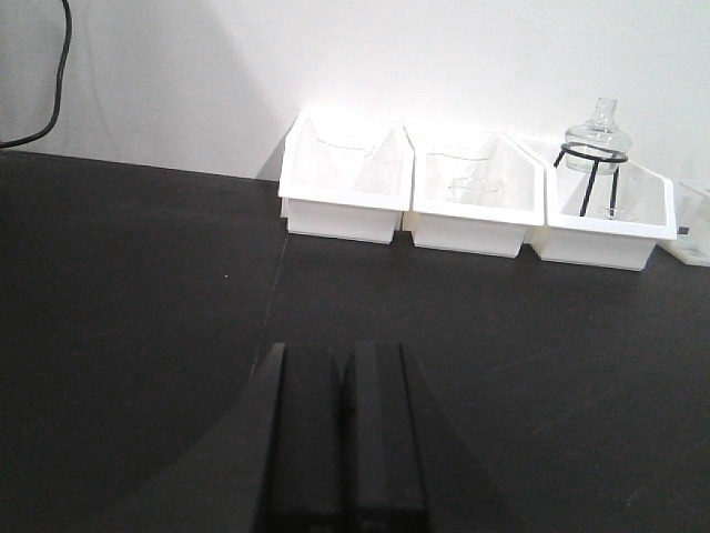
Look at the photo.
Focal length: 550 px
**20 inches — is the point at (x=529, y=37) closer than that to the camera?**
No.

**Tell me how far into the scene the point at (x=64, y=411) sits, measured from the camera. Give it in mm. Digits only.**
355

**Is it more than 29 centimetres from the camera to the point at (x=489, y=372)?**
Yes.

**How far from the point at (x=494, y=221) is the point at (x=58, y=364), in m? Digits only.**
0.471

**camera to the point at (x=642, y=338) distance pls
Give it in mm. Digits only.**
536

